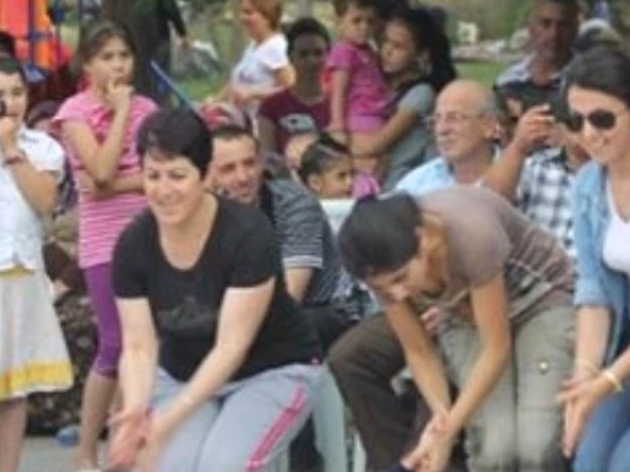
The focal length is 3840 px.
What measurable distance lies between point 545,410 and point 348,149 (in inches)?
238

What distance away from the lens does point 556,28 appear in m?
17.7

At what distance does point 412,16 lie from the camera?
1787cm

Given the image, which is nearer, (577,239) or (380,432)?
(577,239)

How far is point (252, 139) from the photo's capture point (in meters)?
13.6

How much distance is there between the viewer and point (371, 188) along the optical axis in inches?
631

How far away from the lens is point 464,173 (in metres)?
14.1

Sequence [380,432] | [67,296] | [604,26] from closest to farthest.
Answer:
[380,432], [67,296], [604,26]

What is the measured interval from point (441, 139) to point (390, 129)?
10.9ft

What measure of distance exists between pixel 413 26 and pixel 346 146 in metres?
0.95

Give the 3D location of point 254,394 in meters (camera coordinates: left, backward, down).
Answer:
(0.18, -11.60, 0.48)

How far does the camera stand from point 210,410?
458 inches

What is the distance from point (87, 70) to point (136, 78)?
3.99m

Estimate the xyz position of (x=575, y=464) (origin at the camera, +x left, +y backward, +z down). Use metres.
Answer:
(-0.75, -11.10, 0.66)

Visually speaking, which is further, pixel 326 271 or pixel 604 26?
pixel 604 26

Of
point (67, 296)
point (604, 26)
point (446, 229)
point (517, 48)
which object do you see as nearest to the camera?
point (446, 229)

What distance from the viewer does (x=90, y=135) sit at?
1528 cm

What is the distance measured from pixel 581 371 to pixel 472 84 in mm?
3509

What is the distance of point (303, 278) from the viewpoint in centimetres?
1466

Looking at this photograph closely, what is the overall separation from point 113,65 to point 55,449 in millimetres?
2139

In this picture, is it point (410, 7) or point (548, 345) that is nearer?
point (548, 345)

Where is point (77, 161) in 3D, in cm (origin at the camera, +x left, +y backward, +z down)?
(95, -1532, -30)

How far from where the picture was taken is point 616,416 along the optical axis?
11.0m
